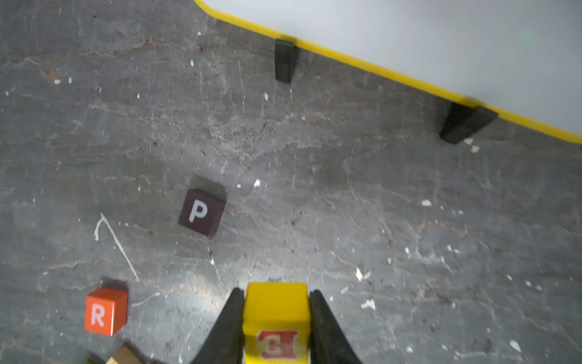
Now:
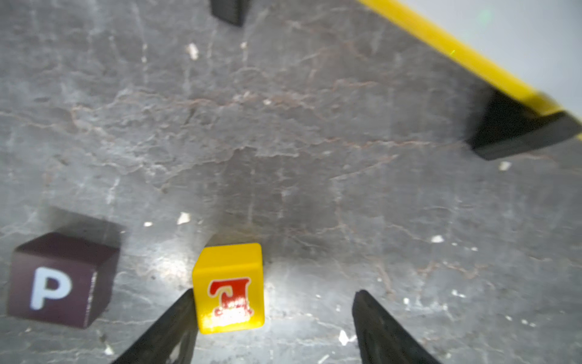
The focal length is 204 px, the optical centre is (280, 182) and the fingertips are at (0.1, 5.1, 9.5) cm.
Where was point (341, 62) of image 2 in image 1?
[344, 93]
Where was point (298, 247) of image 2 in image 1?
[323, 204]
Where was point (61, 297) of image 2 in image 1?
[202, 217]
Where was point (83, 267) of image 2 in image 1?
[212, 201]
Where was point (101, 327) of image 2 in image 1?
[210, 246]
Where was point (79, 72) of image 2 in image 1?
[215, 111]
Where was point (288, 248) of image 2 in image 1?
[316, 204]
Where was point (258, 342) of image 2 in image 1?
[298, 268]
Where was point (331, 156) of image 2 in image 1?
[342, 146]
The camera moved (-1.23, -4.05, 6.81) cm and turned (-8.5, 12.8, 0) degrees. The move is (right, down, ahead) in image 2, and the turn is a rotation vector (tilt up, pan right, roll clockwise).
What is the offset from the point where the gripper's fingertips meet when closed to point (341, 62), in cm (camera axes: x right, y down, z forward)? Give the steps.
Match in image 1: (344, 93)
Lens distortion: small
Without the rotation = (344, 93) rotated by (8.5, -12.8, 0) degrees = (299, 59)
Parallax in x = 299 − 341 = -42 px
Pixels from centre = 299 − 280 = 19 px
Depth = (focal length × move right − pixels from centre × move ahead) ÷ parallax = (204 × (-1.23) − 19 × 6.81) ÷ (-42) = (-250.92 − 129.39) ÷ (-42) = -380.31 ÷ (-42) = 9.1 cm
Right of the camera ≈ 2.7 cm
Down from the camera ≈ -5.0 cm
From the fingertips = (right, down, depth) − fingertips = (2.7, -5.0, 9.1) − (0.1, 5.1, 9.5) = (2.6, -10.1, -0.4) cm
Between the fingers? no
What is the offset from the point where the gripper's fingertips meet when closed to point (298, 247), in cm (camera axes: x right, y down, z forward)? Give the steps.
Match in image 1: (323, 204)
Lens distortion: small
Without the rotation = (323, 204) rotated by (8.5, -12.8, 0) degrees = (277, 173)
Parallax in y = 173 − 247 = -74 px
Pixels from centre = 173 − 182 = -9 px
Depth = (focal length × move down − pixels from centre × move ahead) ÷ parallax = (204 × (-4.05) − (-9) × 6.81) ÷ (-74) = (-826.2 − (-61.29)) ÷ (-74) = -764.91 ÷ (-74) = 10.3 cm
Right of the camera ≈ 0.9 cm
Down from the camera ≈ 3.1 cm
From the fingertips = (right, down, depth) − fingertips = (0.9, 3.1, 10.3) − (0.1, 5.1, 9.5) = (0.8, -2.0, 0.8) cm
Between the fingers? no
